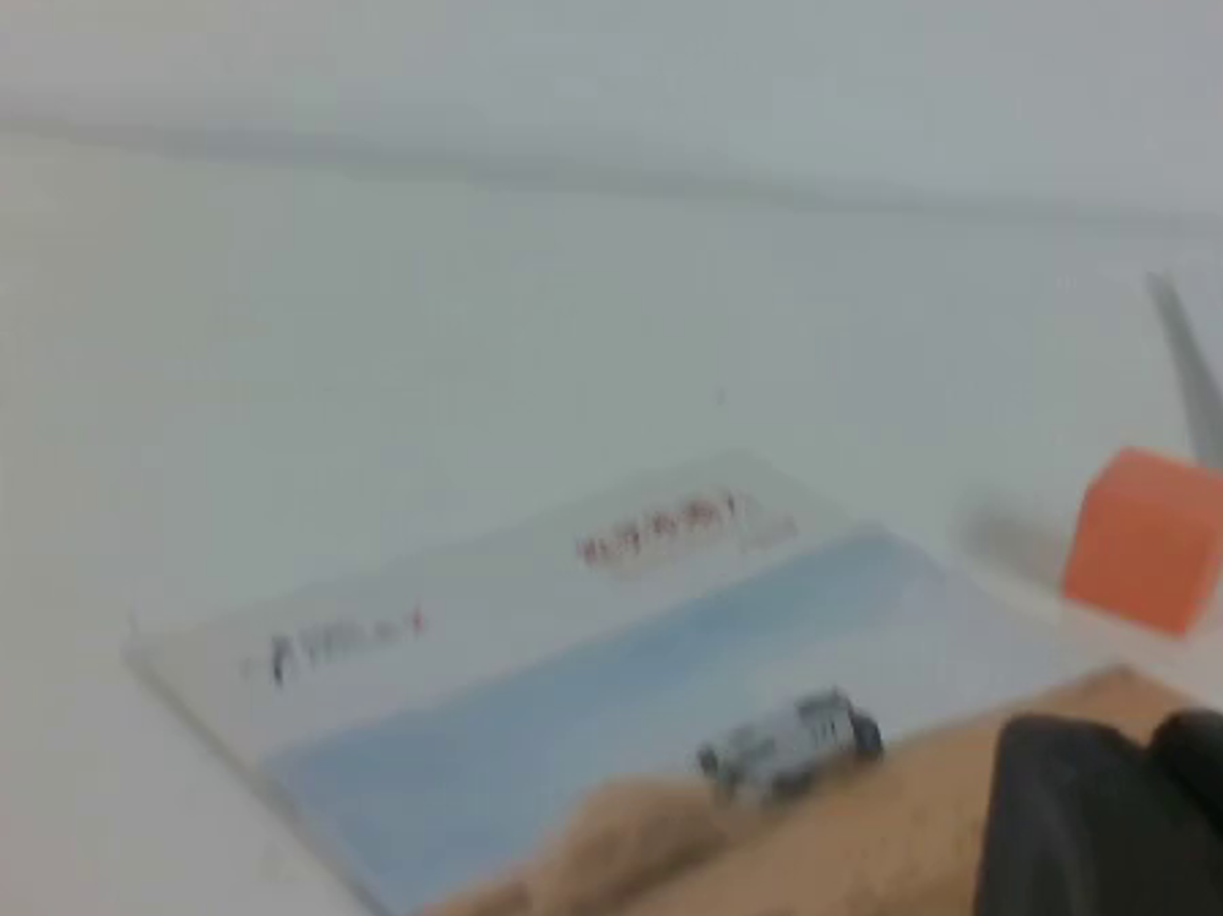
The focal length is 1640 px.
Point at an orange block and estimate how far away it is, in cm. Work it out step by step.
Position in the image: (1159, 520)
Edges: (1127, 615), (1178, 463)
Size in the image = √((1178 − 1127)² + (615 − 463)²) = 160 px
Real size ≈ 4.5 cm
Distance from the camera = focal length × real size ÷ size in the image = 1640 × 4.5 ÷ 160 = 46.1 cm
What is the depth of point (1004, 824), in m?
0.11
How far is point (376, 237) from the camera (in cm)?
65.6
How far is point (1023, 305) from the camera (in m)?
0.66
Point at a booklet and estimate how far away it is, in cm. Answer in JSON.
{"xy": [648, 751], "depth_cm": 38.4}
